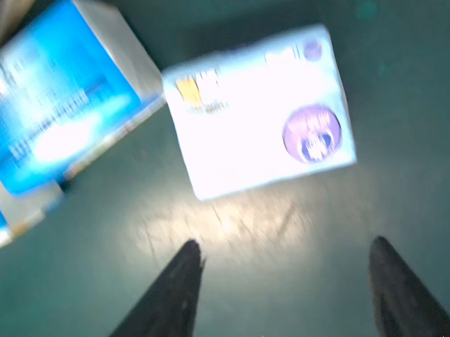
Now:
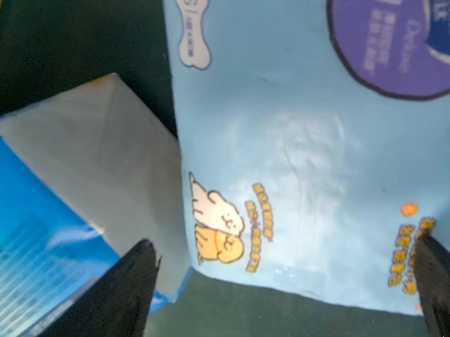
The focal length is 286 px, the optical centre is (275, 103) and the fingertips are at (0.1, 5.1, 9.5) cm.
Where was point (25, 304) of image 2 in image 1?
[53, 97]
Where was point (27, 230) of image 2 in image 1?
[74, 50]
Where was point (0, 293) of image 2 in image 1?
[39, 91]
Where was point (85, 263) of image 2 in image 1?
[101, 71]
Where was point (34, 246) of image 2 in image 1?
[75, 62]
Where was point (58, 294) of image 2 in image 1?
[78, 90]
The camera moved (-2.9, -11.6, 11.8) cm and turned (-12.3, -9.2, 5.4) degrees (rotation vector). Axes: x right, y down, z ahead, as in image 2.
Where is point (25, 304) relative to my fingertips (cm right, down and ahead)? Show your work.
In image 1: (53, 97)
Lens distortion: small
With the camera's turn undone = (53, 97) rotated by (12.3, 9.2, -5.4) degrees = (113, 56)
Disparity in y = 56 - 304 = -248 px
Pixels from centre = 56 - 103 = -47 px
Depth = (focal length · move down - pixels from centre · move ahead) / disparity = (286 · (-11.6) - (-47) · 11.8) / (-248) = (-3317.6 - (-554.6)) / (-248) = -2763 / (-248) = 11.1 cm
Right of the camera ≈ -9.8 cm
Down from the camera ≈ 7.3 cm
Offset = (right, down, depth) - fingertips = (-9.8, 7.3, 11.1) - (0.1, 5.1, 9.5) = (-9.9, 2.2, 1.6) cm
If I closed now, would that point be between the fingertips? no
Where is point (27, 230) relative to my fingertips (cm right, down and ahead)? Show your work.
In image 1: (74, 50)
Lens distortion: small
With the camera's turn undone = (74, 50) rotated by (12.3, 9.2, -5.4) degrees = (121, 8)
Disparity in y = 8 - 230 = -222 px
Pixels from centre = 8 - 103 = -95 px
Depth = (focal length · move down - pixels from centre · move ahead) / disparity = (286 · (-11.6) - (-95) · 11.8) / (-222) = (-3317.6 - (-1121)) / (-222) = -2196.6 / (-222) = 9.9 cm
Right of the camera ≈ -8.6 cm
Down from the camera ≈ 4.1 cm
Offset = (right, down, depth) - fingertips = (-8.6, 4.1, 9.9) - (0.1, 5.1, 9.5) = (-8.7, -1.0, 0.4) cm
If I closed now, would that point be between the fingertips? no
